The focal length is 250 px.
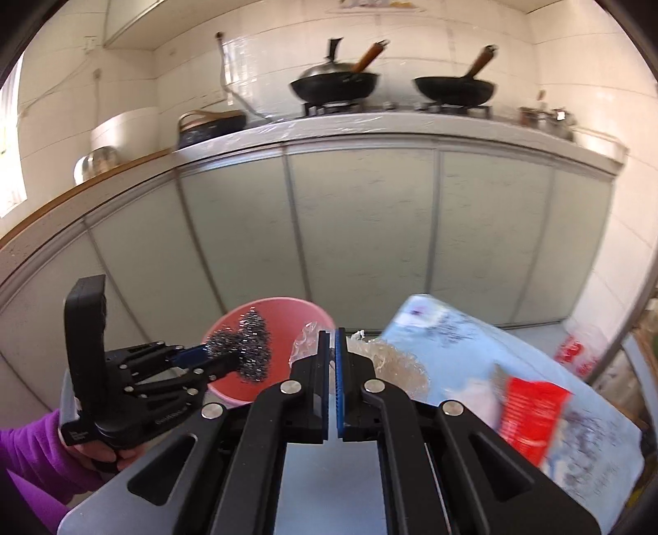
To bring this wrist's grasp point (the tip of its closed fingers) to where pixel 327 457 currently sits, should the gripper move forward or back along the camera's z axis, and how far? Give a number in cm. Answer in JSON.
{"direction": "forward", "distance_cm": 9.7}

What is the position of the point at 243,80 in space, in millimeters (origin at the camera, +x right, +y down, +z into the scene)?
(-424, -941, 939)

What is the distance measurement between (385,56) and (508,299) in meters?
1.144

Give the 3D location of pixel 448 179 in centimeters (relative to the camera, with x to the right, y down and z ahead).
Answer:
(31.4, -24.2, 58.7)

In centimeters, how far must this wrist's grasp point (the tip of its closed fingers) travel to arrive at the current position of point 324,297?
73.6

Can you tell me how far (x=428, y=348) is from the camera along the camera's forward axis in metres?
0.337

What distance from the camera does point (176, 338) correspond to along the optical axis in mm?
689

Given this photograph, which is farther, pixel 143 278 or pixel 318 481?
pixel 143 278

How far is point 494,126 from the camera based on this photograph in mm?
467

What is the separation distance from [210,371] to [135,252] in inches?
22.48

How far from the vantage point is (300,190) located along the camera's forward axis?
664mm

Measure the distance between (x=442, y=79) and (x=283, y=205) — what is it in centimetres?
66.0

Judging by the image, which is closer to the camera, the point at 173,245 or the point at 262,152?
the point at 262,152

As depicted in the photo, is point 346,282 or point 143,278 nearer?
point 143,278

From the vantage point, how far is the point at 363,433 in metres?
0.063

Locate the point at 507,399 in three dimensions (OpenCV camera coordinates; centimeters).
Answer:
(18.6, 13.4, 19.1)

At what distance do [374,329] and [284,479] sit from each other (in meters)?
0.749

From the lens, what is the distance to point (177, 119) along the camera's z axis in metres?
1.048

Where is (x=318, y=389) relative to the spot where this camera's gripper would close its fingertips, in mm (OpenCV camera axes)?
(-5, 4, -50)

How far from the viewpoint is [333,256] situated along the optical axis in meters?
0.767

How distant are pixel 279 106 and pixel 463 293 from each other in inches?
44.96

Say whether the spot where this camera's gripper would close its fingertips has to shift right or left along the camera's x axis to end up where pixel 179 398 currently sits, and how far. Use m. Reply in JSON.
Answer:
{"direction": "left", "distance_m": 0.100}

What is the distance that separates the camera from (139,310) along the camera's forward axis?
543 mm

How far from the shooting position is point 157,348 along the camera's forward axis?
0.640 feet

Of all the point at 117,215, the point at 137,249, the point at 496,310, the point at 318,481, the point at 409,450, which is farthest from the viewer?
the point at 496,310

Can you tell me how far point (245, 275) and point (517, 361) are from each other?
82.1cm

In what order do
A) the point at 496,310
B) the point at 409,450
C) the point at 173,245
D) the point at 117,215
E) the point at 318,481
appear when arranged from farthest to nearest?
the point at 496,310, the point at 173,245, the point at 117,215, the point at 318,481, the point at 409,450
